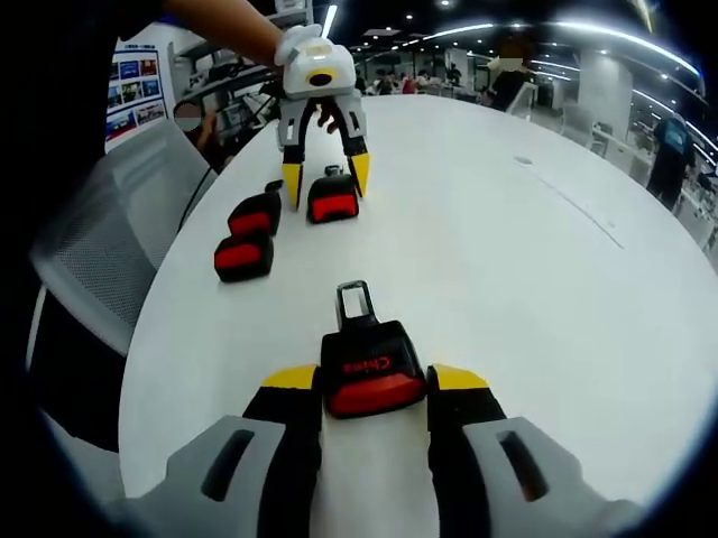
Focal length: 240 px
the spot at pixel (199, 307) z distance from camera	17.7 cm
point-to-point distance the spot at pixel (374, 121)–the spot at pixel (460, 130)	27.7 cm
closer to camera (the spot at pixel (169, 290) vs the spot at pixel (377, 460))	the spot at pixel (377, 460)
the spot at pixel (377, 369) distance from lens	10.5 cm
